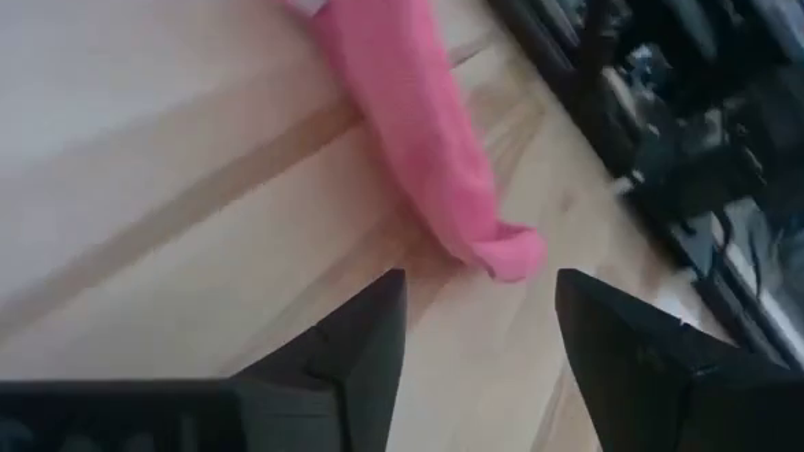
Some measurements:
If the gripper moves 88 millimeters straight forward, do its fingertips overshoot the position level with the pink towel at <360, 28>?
No
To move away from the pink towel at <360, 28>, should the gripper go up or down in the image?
Down
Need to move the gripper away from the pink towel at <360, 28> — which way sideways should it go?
Right
